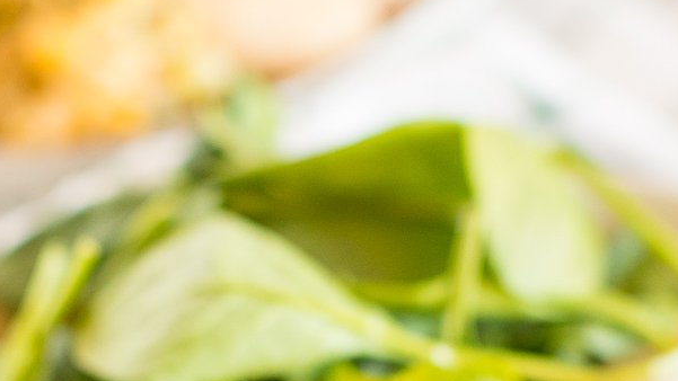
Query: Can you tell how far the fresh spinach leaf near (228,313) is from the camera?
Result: Its depth is about 356 millimetres.
